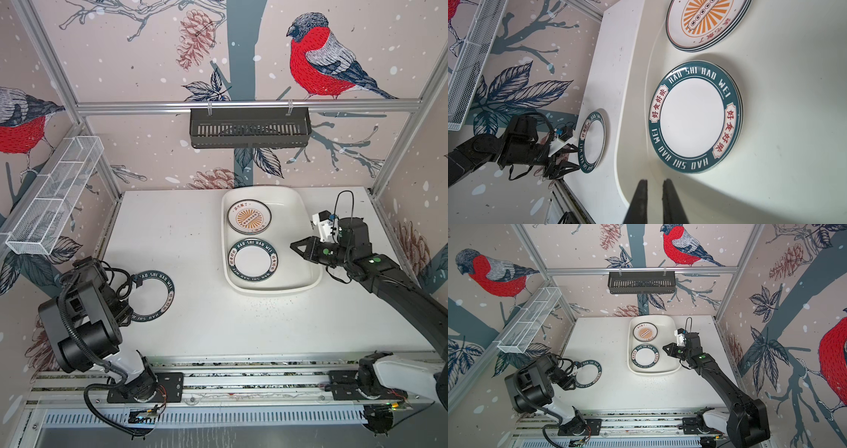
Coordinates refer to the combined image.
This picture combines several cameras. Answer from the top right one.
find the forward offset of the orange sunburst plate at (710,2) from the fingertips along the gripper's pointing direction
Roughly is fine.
About 30 cm.
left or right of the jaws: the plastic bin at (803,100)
Right.
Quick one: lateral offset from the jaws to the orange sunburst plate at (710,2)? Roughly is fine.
Right by 11 cm.
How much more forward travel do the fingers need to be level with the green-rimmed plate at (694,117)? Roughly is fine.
About 18 cm.
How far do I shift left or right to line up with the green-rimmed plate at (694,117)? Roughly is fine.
Right by 7 cm.
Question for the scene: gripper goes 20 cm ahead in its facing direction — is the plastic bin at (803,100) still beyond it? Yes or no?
No.
